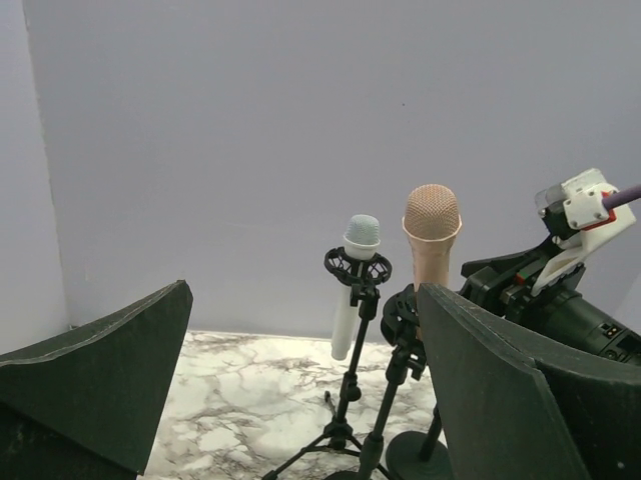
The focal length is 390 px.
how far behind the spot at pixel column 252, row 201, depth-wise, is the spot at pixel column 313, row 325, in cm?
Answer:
The front-to-back separation from the spot at pixel column 252, row 201 back to the spot at pixel column 313, row 325 is 13.3 cm.
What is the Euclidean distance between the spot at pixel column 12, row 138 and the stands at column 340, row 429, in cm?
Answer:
The stands at column 340, row 429 lies at a distance from the spot at pixel column 12, row 138 of about 62.1 cm.
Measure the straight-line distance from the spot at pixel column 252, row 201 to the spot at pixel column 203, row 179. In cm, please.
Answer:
Taking depth into account, the spot at pixel column 252, row 201 and the spot at pixel column 203, row 179 are 9.2 cm apart.
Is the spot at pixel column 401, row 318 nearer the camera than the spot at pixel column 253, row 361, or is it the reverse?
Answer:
Of the spot at pixel column 401, row 318 and the spot at pixel column 253, row 361, the one in front from the camera's view is the spot at pixel column 401, row 318.
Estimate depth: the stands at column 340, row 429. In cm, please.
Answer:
Looking through the camera, the stands at column 340, row 429 is about 55.5 cm away.
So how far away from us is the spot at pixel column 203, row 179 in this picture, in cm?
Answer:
Along the camera's viewing axis, the spot at pixel column 203, row 179 is 68.1 cm out.
